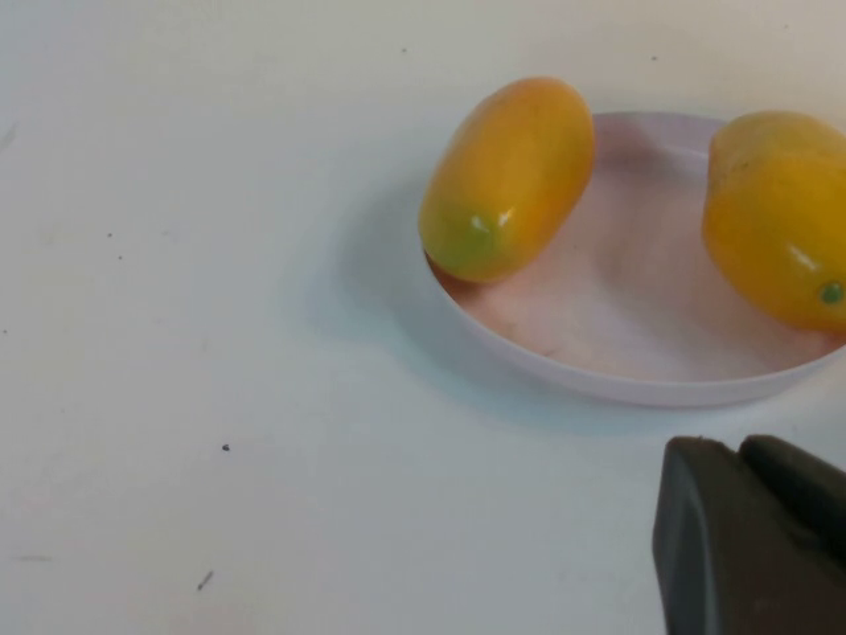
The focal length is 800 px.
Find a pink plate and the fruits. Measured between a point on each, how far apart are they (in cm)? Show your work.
Pink plate: at (623, 343), depth ~ 29.5 cm
Fruits: at (510, 179), depth ~ 29.0 cm
Difference across the image ~ 7.3 cm
Depth difference = 29.5 - 29.0 = 0.5 cm
Distance = sqrt(difference across the image**2 + depth difference**2) = sqrt(7.3**2 + 0.5**2) = 7.3 cm
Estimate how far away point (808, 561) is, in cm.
7.7
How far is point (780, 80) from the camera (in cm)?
42.6
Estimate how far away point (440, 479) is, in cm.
26.0
